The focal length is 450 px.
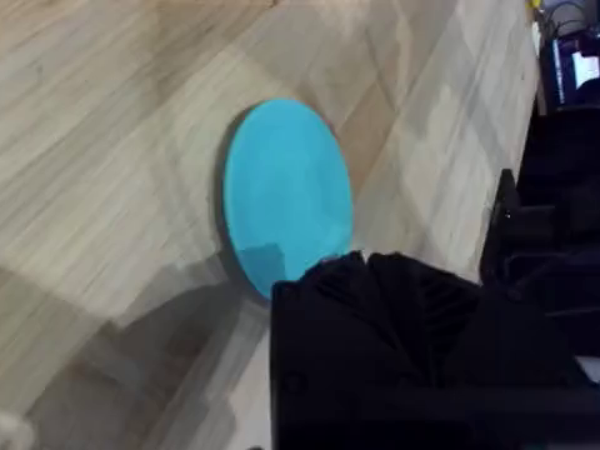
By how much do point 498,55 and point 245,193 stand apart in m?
0.610

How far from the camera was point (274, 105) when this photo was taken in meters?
0.242

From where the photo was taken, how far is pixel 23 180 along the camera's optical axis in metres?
0.142

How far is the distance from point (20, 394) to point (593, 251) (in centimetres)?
59.2

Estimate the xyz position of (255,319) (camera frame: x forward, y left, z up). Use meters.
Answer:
(0.231, 0.023, -0.048)

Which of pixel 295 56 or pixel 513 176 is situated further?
pixel 513 176

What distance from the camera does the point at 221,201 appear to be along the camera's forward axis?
216 mm

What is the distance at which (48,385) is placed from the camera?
144 millimetres

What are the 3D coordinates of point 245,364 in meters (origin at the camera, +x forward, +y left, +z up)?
(0.223, 0.027, -0.069)

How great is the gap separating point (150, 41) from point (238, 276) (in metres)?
0.113

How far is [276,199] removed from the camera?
0.243 metres

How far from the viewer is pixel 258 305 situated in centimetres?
23.3

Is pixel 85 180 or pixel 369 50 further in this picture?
pixel 369 50

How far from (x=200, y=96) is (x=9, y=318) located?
0.406ft

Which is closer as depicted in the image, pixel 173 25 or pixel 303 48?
pixel 173 25

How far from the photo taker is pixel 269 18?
256 mm

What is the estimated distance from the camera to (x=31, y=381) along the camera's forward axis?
0.140 metres

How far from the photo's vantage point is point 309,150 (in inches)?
10.60

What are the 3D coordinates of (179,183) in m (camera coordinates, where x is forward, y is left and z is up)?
(0.196, 0.053, 0.018)

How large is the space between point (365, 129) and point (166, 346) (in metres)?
0.224

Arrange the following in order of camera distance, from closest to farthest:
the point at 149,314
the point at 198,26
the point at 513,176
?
1. the point at 149,314
2. the point at 198,26
3. the point at 513,176

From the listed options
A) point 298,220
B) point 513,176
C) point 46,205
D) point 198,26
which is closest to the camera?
point 46,205

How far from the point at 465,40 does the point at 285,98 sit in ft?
1.278
